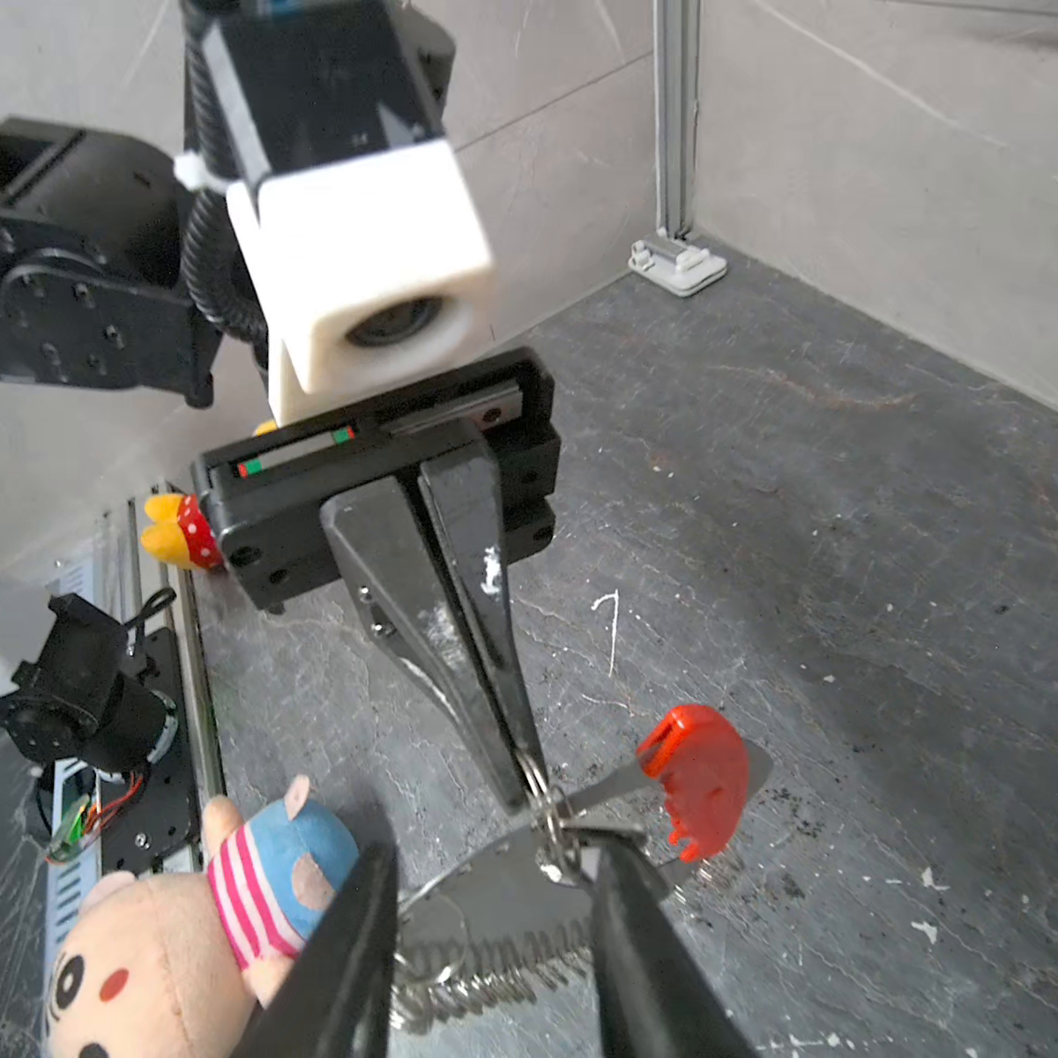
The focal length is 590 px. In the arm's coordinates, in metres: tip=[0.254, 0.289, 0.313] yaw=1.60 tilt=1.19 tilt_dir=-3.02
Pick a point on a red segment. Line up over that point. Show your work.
Red segment: pixel (691, 755)
Spot straight below the gripper: (603, 1013)
Offset right in the image ≈ 0.042 m
Offset up in the image ≈ 0.035 m
Image right, in the arm's axes = (cos(yaw), sin(yaw)) = (cos(1.60), sin(1.60)) = (-0.029, 1.000)
Image up, in the arm's axes = (-sin(yaw), cos(yaw)) = (-1.000, -0.029)
Move = offset right × image right + offset up × image up = 0.042 × (-0.029, 1.000) + 0.035 × (-1.000, -0.029) = (-0.036, 0.041) m
Goal = tip + move = (0.254, 0.289) + (-0.036, 0.041) = (0.218, 0.330) m
Length of the move = √((-0.036)² + 0.041²) = 0.055 m
Already lined up (within 0.02 m)? 0.055 ≥ 0.02, so no
